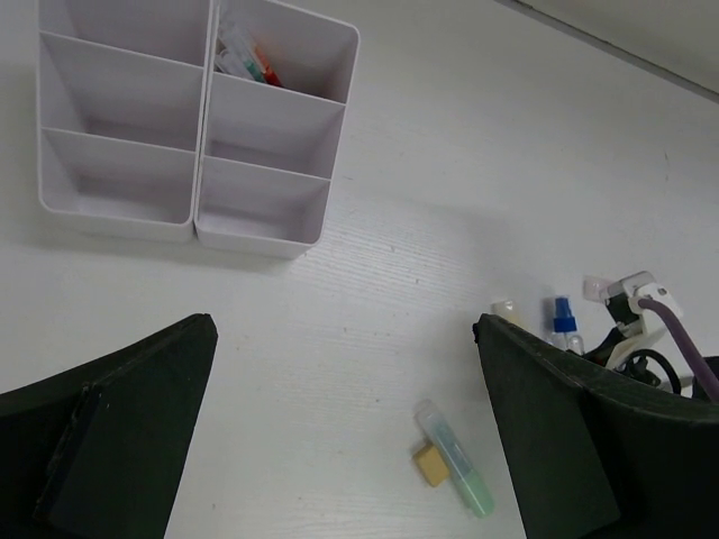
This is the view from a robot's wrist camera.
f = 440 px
### Of the tan eraser @ column 428, row 463 and the white organiser tray @ column 258, row 225, which is farther away from the fingertips on the gripper?
the tan eraser

### Would the green highlighter @ column 455, row 458 remain out of reach after the fingertips travel 60 cm straight toward it?
nope

